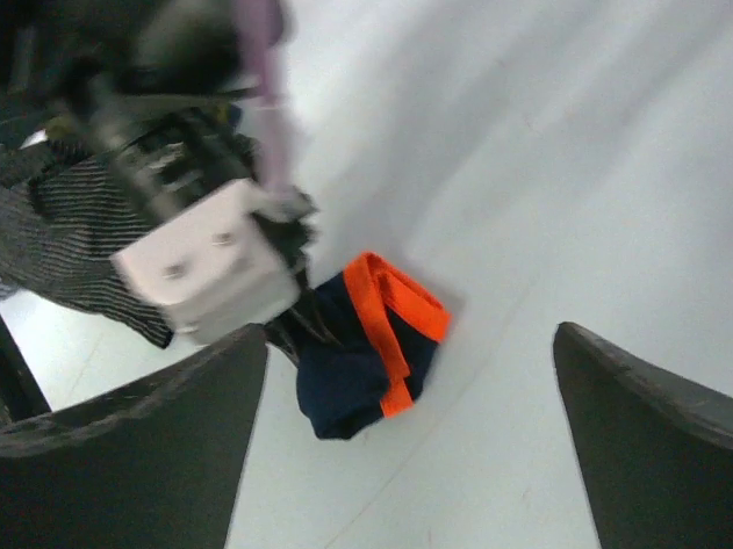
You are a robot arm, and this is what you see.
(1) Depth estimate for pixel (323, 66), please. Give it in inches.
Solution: 17.2 inches
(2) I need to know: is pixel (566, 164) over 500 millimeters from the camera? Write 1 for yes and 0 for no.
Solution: 0
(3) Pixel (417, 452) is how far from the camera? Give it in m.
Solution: 0.313 meters
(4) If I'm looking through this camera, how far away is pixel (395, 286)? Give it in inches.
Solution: 12.9 inches
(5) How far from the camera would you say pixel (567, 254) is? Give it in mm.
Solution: 313 millimeters
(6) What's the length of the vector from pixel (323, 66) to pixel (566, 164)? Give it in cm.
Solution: 22.9 centimeters
